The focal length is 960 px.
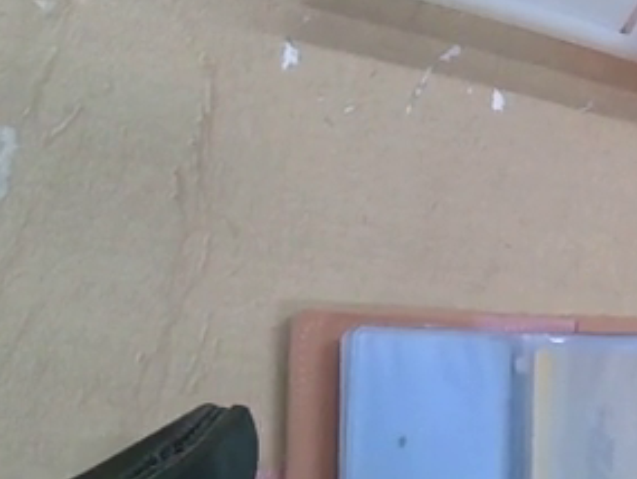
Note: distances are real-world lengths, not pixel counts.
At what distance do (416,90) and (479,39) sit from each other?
0.030m

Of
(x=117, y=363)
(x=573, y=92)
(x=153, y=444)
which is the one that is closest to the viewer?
(x=153, y=444)

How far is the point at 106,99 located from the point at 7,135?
2.5cm

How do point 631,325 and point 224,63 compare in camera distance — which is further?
point 631,325

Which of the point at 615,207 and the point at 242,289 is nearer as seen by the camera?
the point at 242,289

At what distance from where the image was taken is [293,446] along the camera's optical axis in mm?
270

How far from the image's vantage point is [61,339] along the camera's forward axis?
25.3 centimetres

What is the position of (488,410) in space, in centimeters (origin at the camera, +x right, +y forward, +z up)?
(5.2, 28.7, -5.2)

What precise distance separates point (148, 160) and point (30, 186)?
0.096ft

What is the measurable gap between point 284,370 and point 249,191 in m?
0.050

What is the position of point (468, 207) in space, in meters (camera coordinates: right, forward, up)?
(0.048, 0.301, 0.010)

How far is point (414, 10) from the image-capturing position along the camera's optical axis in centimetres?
30.0

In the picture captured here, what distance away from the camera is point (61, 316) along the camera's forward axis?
25.3cm

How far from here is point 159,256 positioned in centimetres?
26.4

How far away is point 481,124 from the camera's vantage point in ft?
1.005

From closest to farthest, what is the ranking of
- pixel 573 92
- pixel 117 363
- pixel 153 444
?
pixel 153 444, pixel 117 363, pixel 573 92

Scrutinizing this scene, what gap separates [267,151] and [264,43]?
3.0 centimetres

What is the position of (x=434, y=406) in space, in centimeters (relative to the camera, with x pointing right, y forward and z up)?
(3.4, 27.9, -4.9)

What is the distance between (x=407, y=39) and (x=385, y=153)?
37 millimetres

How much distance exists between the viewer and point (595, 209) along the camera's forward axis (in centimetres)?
32.1

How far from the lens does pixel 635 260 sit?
0.325m

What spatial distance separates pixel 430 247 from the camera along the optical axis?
0.966 ft

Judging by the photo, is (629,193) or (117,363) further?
(629,193)
